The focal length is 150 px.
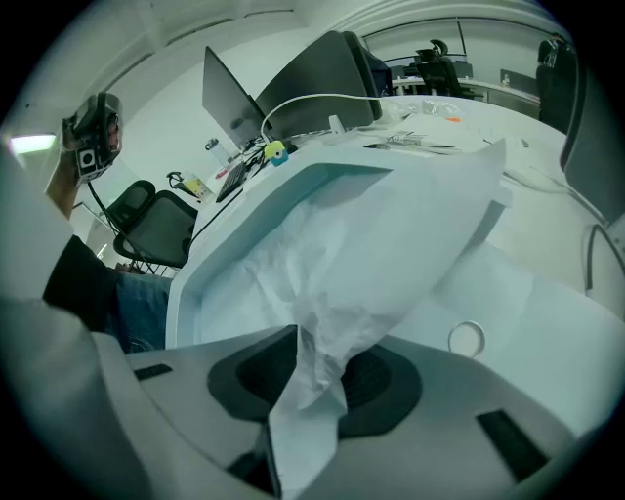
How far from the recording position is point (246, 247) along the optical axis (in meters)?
0.195

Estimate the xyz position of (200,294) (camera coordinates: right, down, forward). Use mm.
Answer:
(-177, 63, 193)

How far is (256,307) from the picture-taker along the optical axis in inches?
5.99

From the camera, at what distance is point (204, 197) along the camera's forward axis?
0.593 metres

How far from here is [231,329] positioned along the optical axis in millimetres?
149

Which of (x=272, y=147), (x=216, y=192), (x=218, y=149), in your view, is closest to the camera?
(x=272, y=147)

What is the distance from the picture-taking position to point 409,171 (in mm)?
93

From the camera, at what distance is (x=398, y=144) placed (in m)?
0.210

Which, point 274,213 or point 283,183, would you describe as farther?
point 274,213

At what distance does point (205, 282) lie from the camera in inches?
7.16

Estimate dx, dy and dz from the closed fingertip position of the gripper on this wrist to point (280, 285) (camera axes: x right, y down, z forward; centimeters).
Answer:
(-2.8, -2.0, 4.5)

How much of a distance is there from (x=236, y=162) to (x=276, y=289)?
1.166 metres

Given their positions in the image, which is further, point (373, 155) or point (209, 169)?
point (209, 169)

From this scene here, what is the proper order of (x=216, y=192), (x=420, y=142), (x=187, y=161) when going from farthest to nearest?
(x=187, y=161), (x=216, y=192), (x=420, y=142)

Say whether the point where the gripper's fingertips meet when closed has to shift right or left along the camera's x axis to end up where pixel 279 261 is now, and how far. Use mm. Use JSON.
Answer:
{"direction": "left", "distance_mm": 33}

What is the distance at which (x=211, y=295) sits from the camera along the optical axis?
0.192m

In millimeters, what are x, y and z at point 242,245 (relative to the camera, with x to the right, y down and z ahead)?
(-95, -11, 185)

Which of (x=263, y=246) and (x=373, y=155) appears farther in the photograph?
(x=263, y=246)

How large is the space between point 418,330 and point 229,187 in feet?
2.132

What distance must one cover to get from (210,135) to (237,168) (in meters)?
1.743

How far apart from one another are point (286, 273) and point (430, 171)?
0.521ft

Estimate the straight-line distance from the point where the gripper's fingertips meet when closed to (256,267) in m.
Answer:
0.106

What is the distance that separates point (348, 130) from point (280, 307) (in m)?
0.469

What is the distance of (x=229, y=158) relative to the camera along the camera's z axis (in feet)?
2.838

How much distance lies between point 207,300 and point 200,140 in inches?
93.81

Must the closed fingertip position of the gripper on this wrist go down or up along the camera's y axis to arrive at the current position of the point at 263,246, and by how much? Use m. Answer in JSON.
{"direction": "up", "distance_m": 0.063}

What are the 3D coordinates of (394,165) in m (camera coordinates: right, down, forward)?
(0.065, -0.072, 0.101)
